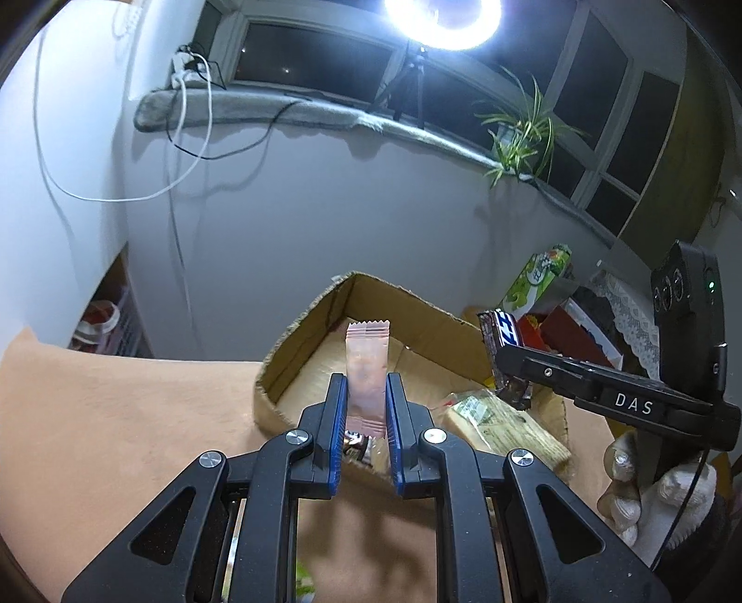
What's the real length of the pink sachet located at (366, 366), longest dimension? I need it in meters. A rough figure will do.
0.05 m
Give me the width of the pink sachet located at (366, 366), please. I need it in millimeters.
16 mm
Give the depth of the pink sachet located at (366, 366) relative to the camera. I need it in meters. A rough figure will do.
0.11 m
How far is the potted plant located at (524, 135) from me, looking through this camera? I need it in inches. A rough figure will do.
19 in
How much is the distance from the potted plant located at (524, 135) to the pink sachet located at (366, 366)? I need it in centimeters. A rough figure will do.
65 cm
